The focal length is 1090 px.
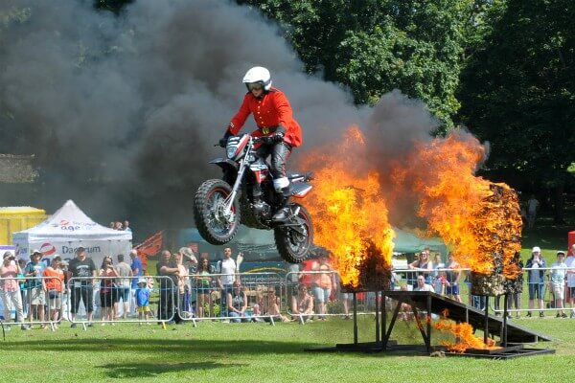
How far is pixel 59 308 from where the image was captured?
25.5 meters

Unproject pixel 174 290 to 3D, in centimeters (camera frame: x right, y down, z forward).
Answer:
(-269, 237, 2594)

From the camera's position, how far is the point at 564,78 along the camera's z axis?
57.1 metres

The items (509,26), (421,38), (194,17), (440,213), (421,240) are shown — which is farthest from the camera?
(509,26)

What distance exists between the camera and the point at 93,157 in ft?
99.3

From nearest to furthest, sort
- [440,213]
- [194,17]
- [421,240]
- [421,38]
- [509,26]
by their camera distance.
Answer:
[440,213], [194,17], [421,240], [421,38], [509,26]

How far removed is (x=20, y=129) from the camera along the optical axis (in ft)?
95.7

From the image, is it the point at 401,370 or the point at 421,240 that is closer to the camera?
the point at 401,370

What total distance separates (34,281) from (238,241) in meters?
10.5

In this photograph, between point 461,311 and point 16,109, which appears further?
point 16,109

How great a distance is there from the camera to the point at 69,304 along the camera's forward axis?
25188mm

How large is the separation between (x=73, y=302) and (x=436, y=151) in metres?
10.3

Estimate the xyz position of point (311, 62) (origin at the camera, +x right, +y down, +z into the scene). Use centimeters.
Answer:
(76, -403, 3403)

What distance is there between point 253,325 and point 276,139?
445 inches

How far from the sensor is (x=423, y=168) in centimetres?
1991

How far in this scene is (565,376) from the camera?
1667cm

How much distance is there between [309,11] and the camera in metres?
33.1

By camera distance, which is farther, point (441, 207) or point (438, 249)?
point (438, 249)

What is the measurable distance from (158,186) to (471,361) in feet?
48.2

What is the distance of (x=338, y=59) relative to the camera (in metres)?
35.1

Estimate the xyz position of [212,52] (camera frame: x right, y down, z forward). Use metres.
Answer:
(-1.66, -3.08, 24.00)

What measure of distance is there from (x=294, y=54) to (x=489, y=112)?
29.4 meters

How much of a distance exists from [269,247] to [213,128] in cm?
1087
